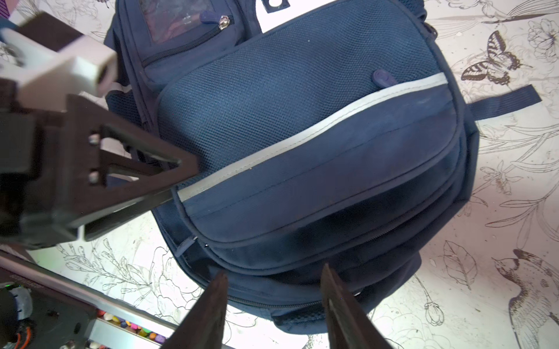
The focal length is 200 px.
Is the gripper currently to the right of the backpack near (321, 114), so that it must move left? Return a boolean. false
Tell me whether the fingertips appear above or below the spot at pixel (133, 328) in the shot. above
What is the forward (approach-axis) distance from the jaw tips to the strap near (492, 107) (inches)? 7.4 in
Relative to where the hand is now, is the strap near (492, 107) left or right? right
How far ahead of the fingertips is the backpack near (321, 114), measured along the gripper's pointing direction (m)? 0.103 m
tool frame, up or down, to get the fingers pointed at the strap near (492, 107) up
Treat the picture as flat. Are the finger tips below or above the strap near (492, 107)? below
